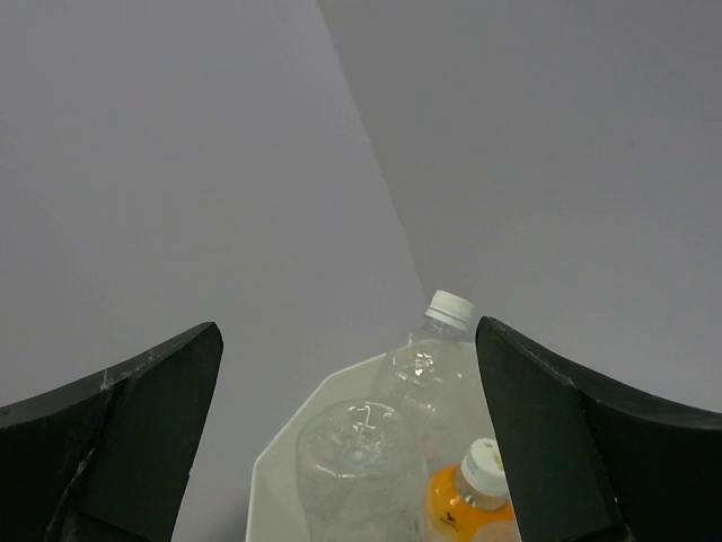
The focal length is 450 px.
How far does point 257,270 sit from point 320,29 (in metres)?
0.30

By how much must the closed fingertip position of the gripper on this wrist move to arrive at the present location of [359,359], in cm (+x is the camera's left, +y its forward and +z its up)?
(0.1, 51.0, -10.7)

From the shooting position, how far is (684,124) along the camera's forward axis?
0.33 meters

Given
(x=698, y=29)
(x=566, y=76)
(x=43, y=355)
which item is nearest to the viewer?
(x=698, y=29)

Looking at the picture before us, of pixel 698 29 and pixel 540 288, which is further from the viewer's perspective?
pixel 540 288

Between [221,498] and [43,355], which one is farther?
[221,498]

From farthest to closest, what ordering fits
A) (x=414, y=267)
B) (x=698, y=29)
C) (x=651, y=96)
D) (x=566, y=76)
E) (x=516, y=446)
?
(x=414, y=267) → (x=566, y=76) → (x=651, y=96) → (x=698, y=29) → (x=516, y=446)

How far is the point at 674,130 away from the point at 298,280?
0.42m

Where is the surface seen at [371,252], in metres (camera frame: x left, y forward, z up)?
(-0.012, 0.636, 0.031)

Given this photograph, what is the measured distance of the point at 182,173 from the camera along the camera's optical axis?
47.2 cm

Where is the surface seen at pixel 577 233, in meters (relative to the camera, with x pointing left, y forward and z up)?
(-0.217, 0.450, 0.042)

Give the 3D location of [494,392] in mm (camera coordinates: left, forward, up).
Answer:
(-39, 130, -35)

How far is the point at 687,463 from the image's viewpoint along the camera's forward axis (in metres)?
0.05

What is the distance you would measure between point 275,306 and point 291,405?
5.72 inches

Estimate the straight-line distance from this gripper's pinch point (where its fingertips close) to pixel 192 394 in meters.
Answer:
0.05

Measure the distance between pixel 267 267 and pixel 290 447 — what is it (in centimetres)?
27.2

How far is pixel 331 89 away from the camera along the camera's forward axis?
1.816 feet

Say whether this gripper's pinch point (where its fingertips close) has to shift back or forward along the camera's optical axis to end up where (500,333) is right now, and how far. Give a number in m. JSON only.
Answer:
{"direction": "back", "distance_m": 0.023}

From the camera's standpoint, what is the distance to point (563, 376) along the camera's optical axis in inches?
3.66

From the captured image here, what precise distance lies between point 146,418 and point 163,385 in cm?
1.0

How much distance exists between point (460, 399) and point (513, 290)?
10.19 inches

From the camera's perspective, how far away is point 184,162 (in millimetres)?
471

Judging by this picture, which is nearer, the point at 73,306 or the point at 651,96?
the point at 651,96

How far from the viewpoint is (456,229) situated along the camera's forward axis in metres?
0.59

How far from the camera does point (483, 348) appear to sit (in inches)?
5.62

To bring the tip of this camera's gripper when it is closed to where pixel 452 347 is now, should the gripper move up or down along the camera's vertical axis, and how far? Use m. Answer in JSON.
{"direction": "down", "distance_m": 0.035}

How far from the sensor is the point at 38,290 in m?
0.42
